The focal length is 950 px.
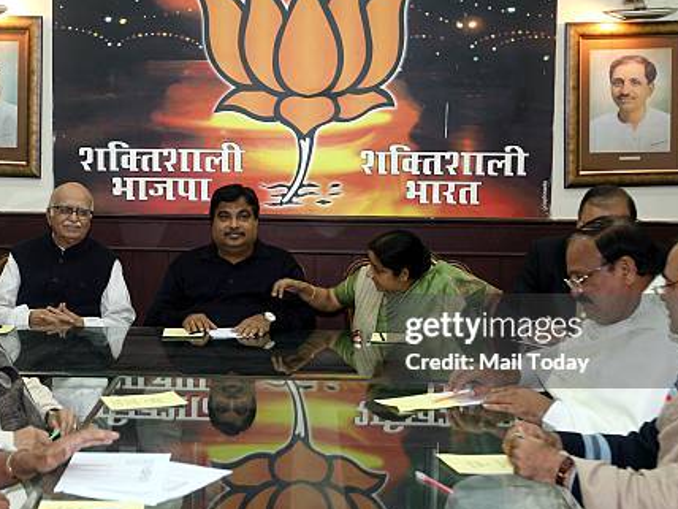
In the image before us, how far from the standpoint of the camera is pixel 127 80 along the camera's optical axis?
5.86 metres

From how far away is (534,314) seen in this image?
151 inches

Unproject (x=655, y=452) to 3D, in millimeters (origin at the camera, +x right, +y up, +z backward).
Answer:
(782, -490, -2399)

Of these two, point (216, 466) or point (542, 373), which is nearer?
point (216, 466)

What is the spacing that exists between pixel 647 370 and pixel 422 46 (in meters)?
3.58

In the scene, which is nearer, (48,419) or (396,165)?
(48,419)

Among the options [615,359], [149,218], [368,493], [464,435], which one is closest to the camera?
[368,493]

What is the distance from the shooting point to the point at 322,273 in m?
6.02

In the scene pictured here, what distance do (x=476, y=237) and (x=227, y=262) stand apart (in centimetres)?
188

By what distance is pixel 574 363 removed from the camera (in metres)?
3.09

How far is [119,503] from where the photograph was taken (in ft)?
5.91

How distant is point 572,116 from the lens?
19.5 feet

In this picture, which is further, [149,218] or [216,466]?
[149,218]

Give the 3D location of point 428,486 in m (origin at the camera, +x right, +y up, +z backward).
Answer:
(0.19, -0.49, -2.05)

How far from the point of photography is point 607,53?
19.5 feet

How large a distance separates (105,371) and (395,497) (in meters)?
1.48

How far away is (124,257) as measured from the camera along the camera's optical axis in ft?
19.6

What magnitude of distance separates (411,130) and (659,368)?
11.3 ft

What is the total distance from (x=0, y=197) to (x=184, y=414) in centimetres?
383

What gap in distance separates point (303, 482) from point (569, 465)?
58 centimetres

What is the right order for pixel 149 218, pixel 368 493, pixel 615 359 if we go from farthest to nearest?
pixel 149 218, pixel 615 359, pixel 368 493

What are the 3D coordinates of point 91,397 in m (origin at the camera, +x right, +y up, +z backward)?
(-0.78, -0.45, -2.96)

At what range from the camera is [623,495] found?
2029 mm
